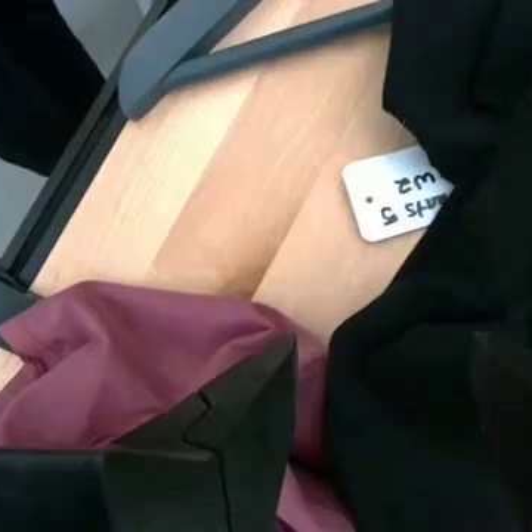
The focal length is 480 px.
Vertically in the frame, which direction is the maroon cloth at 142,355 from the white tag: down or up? down
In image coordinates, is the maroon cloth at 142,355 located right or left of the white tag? left
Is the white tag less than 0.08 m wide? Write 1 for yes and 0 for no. 1
